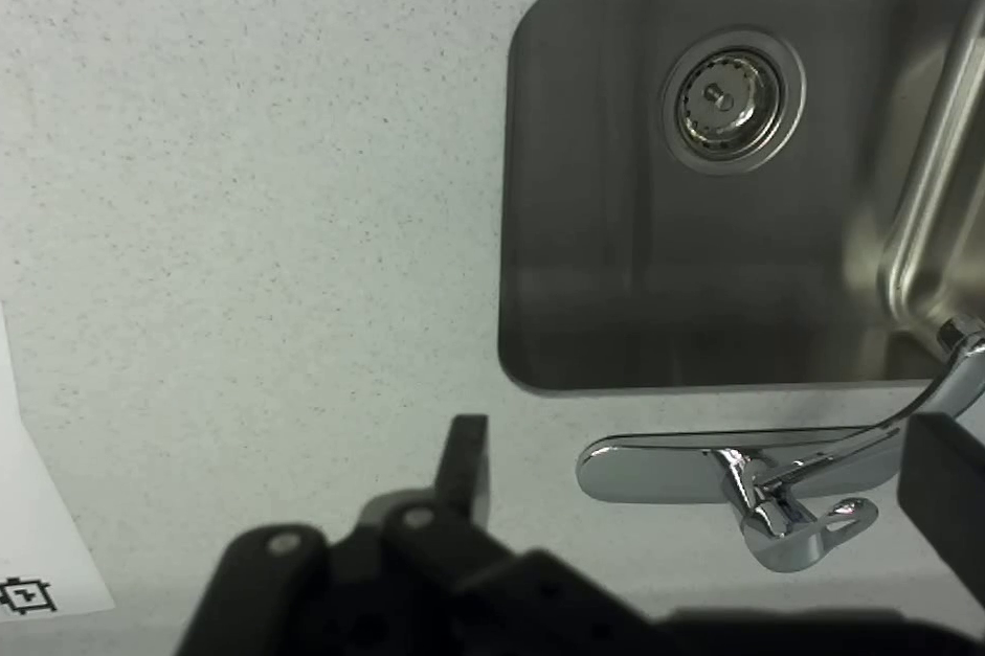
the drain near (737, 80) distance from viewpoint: 59 centimeters
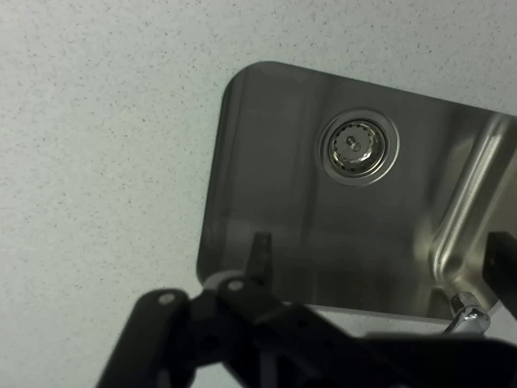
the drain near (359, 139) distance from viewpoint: 57 centimeters
